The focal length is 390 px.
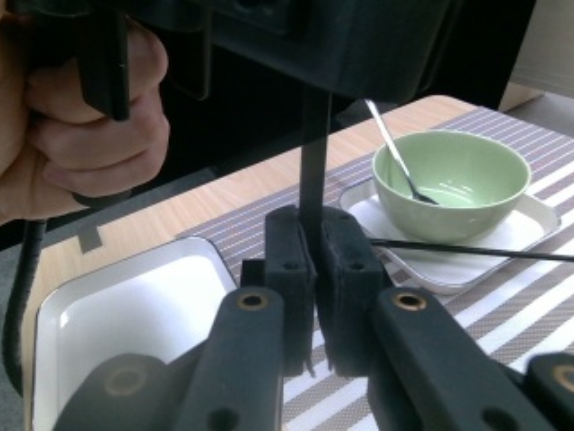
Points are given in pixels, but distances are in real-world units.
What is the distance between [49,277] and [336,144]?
359 millimetres

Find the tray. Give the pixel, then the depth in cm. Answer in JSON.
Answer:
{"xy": [531, 219], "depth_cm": 36.3}

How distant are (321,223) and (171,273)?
0.895 ft

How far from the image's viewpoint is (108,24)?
3.33 inches

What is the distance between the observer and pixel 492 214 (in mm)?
289

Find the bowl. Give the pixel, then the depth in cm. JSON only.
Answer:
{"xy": [452, 185], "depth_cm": 37.6}

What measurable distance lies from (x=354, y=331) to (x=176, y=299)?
0.880ft

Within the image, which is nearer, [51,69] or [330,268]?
[330,268]

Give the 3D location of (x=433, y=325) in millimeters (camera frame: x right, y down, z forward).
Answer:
(24, 18, 65)

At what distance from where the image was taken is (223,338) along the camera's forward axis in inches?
2.40

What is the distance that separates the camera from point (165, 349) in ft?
0.939

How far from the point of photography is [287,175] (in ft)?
1.515

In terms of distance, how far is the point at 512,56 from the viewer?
1.201 metres

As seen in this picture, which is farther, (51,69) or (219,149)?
(219,149)

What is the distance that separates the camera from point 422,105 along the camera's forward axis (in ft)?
1.887

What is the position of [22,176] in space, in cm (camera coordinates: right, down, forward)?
(-10.2, -1.5, 14.6)

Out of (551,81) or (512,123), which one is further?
(551,81)

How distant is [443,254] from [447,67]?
4.010ft

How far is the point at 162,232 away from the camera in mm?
401
